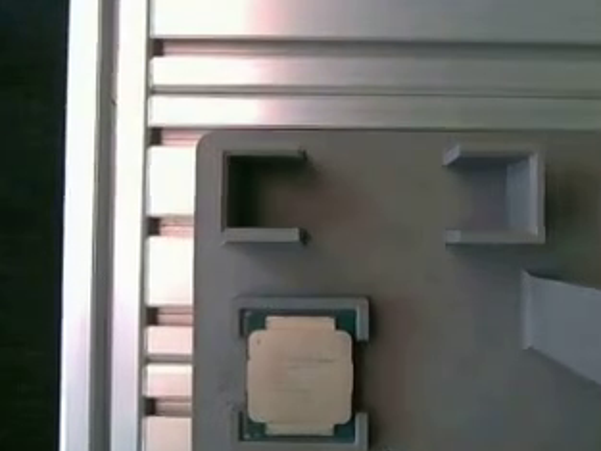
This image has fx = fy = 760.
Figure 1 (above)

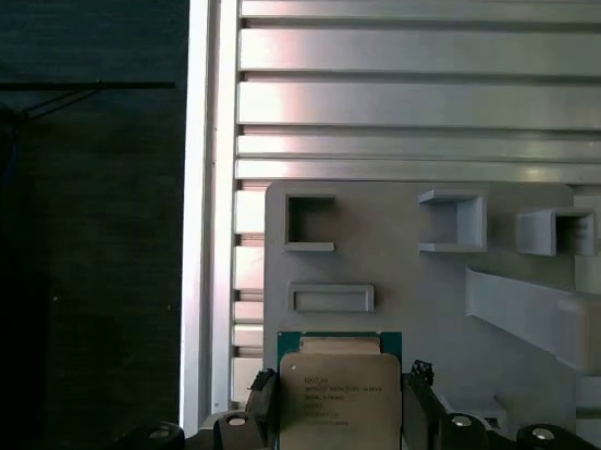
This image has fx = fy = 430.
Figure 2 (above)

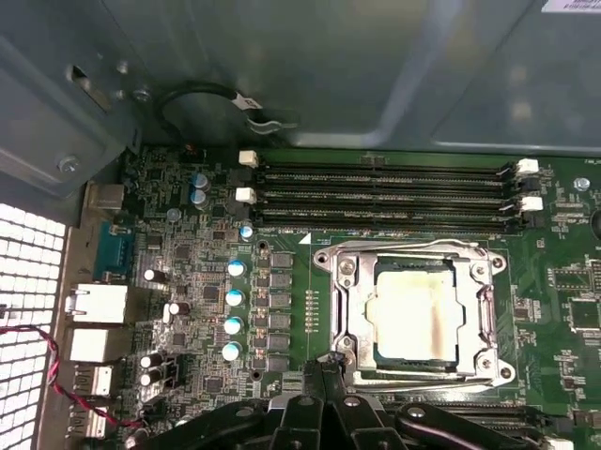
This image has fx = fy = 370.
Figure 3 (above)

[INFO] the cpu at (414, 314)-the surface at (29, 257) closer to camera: surface at (29, 257)
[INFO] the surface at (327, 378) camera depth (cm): 14
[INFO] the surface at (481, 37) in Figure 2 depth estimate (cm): 31
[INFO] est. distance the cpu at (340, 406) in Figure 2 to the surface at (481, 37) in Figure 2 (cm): 28
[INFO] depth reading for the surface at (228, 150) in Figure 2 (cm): 31
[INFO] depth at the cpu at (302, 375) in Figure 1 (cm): 31
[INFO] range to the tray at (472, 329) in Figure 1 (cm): 33
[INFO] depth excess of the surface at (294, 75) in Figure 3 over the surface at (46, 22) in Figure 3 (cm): 5
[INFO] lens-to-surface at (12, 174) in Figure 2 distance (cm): 118
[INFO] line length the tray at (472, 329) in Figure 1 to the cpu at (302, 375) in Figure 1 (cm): 8
